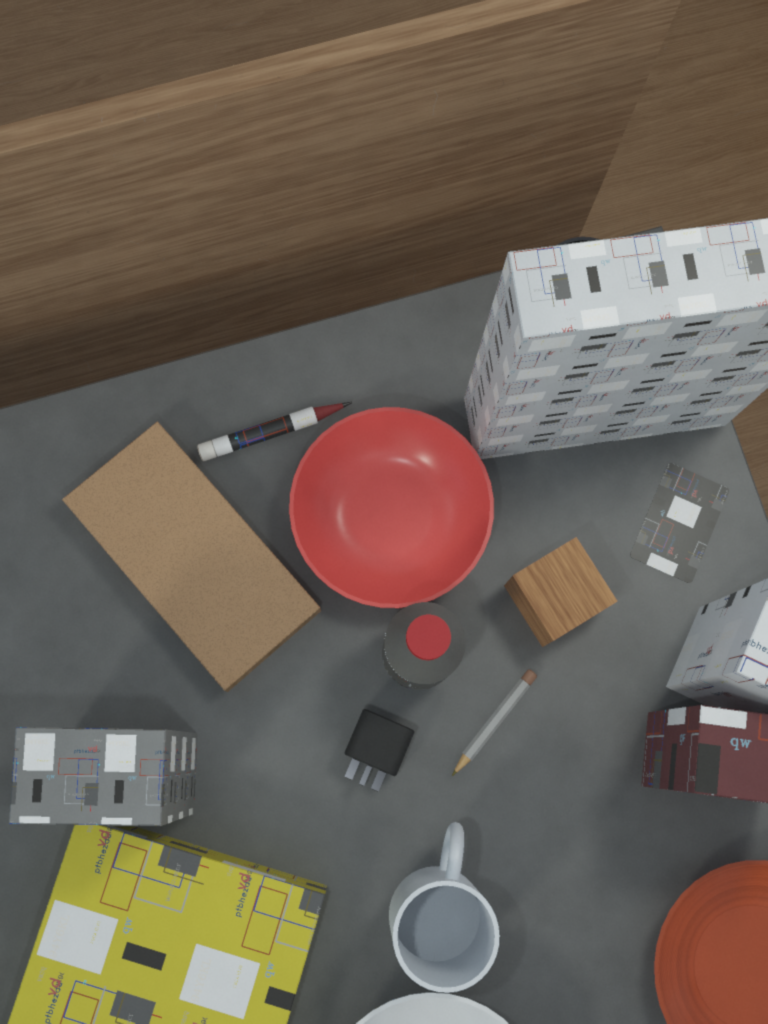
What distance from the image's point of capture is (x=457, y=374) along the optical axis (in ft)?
3.340

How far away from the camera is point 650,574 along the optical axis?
99.0 cm

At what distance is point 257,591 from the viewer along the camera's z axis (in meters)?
0.954

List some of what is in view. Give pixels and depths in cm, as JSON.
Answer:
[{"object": "mug", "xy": [443, 923], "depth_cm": 93.1}, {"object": "marker", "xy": [266, 430], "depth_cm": 99.1}]

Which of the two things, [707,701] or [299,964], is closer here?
[299,964]

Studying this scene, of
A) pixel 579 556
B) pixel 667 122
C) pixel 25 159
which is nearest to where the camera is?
pixel 25 159

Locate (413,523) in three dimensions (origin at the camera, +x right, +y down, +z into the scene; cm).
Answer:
(2.4, 0.9, 98.9)

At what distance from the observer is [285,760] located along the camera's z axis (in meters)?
0.956

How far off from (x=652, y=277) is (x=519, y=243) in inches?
23.46

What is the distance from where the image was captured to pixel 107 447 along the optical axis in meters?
1.000

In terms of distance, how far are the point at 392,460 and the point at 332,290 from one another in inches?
13.06

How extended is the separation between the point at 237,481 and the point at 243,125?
0.275 metres

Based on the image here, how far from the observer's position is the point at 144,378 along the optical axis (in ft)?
3.319

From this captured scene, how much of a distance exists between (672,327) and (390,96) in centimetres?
32.3

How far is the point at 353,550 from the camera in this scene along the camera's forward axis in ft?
3.228

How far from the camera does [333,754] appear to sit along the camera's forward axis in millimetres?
957

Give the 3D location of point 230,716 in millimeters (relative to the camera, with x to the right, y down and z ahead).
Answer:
(-120, 159, 961)

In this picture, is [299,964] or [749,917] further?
[749,917]
